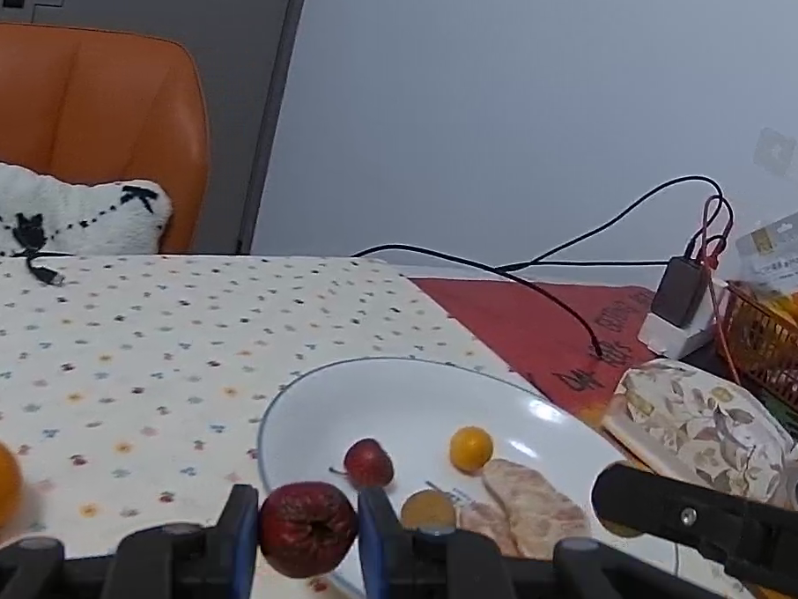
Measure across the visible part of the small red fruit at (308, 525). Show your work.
Physical size ~ 2.1 cm
Edge pixels: (308, 482), (308, 576)
Size in pixels = 576 - 482 = 94 px
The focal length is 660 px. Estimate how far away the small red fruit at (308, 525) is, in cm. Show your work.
Distance from the camera = focal length * physical size / size in pixels = 660 * 2.1 / 94 = 14.7 cm
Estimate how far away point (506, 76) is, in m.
1.09
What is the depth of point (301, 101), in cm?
171.5
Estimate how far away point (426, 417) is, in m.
0.37
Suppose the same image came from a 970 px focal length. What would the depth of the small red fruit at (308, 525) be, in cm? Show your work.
Distance from the camera = focal length * physical size / size in pixels = 970 * 2.1 / 94 = 21.7 cm
